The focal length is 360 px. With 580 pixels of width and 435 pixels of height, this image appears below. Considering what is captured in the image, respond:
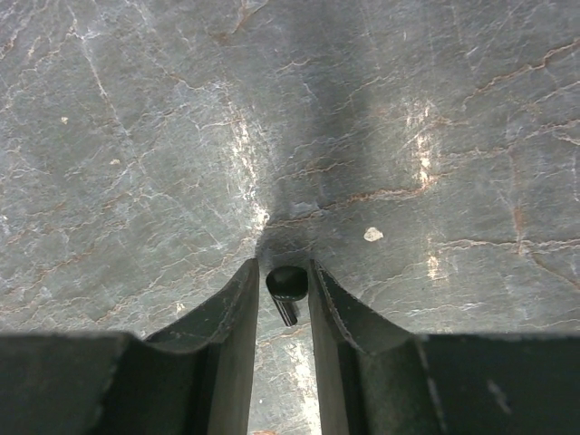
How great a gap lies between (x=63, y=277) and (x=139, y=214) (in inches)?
2.37

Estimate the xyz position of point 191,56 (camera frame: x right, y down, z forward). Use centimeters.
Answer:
(-3.6, -5.9, 13.0)

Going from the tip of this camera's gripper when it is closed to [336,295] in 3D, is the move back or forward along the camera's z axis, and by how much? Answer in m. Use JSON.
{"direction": "back", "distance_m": 0.047}

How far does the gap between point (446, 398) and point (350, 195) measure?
11.1 cm

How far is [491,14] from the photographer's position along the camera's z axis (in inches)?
4.35

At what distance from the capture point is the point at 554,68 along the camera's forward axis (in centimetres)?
11.3

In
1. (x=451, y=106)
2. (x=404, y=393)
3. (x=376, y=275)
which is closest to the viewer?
(x=404, y=393)

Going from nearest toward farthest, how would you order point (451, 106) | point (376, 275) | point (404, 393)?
1. point (404, 393)
2. point (451, 106)
3. point (376, 275)

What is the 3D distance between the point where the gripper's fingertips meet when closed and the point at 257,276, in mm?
16

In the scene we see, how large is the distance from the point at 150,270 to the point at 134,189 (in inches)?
1.55

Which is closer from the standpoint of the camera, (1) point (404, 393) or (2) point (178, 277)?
(1) point (404, 393)

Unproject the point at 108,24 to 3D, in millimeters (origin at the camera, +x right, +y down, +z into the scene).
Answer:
(-67, -72, 130)

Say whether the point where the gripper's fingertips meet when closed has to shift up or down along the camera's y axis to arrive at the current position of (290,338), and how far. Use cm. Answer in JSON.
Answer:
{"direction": "down", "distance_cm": 3.6}

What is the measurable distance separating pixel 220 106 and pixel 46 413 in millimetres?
120

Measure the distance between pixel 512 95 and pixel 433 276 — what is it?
72 mm

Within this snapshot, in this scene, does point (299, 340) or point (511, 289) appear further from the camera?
point (299, 340)

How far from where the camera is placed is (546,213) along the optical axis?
12.9cm

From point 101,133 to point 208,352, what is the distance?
0.12m

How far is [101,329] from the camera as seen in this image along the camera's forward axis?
7.29 inches

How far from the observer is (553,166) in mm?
123

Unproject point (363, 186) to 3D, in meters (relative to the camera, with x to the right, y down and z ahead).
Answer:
(0.029, -0.012, 0.136)

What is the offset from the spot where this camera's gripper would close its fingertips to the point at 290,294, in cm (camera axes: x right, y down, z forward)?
(0.3, 1.2, 0.0)

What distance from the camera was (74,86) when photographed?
5.54 inches

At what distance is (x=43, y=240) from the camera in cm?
17.1

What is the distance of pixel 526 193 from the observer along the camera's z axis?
0.418 feet

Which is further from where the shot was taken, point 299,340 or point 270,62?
point 299,340

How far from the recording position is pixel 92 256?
0.17 meters
